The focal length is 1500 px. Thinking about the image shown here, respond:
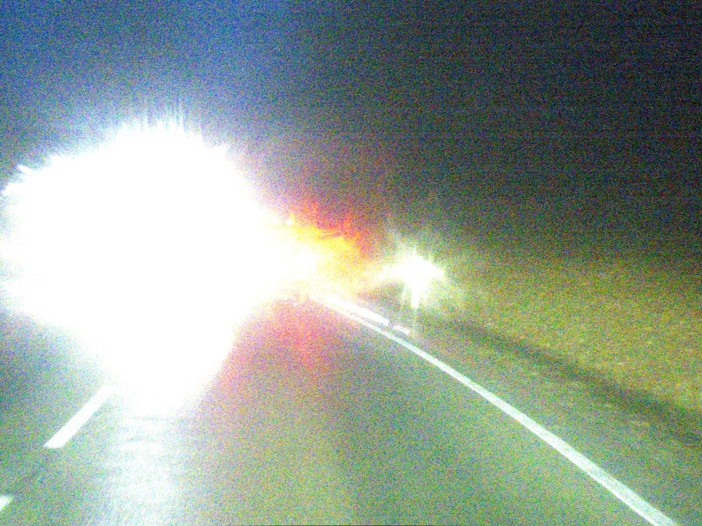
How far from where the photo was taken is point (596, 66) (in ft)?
105

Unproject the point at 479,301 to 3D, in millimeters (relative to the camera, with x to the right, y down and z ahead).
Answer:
(2321, 689, 27214)

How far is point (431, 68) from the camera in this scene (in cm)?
4692

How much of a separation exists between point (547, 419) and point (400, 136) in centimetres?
4361

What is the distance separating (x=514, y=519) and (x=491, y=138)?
33.1 m

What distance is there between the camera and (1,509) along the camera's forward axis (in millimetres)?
8126

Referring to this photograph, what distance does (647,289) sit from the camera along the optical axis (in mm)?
20244

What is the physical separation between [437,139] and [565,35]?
56.5ft

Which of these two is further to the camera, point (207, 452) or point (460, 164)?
point (460, 164)

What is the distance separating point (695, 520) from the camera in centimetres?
821

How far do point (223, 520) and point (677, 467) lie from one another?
10.1 ft

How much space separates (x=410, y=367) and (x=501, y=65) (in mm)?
23041

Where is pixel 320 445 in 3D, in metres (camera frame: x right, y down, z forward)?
(-0.22, 1.31, 10.86)

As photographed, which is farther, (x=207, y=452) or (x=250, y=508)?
(x=207, y=452)

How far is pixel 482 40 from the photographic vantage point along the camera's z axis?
3657cm

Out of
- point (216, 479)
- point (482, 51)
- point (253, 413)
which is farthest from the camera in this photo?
point (482, 51)

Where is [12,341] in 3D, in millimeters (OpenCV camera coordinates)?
(-4537, 1048, 20132)

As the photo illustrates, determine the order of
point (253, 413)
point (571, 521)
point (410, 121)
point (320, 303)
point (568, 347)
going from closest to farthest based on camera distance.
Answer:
point (571, 521) → point (253, 413) → point (568, 347) → point (320, 303) → point (410, 121)

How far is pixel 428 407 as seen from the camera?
43.8 ft

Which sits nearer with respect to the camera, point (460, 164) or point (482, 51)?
point (482, 51)

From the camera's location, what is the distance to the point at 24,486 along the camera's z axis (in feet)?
29.2

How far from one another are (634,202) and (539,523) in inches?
773

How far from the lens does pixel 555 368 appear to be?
52.2 feet
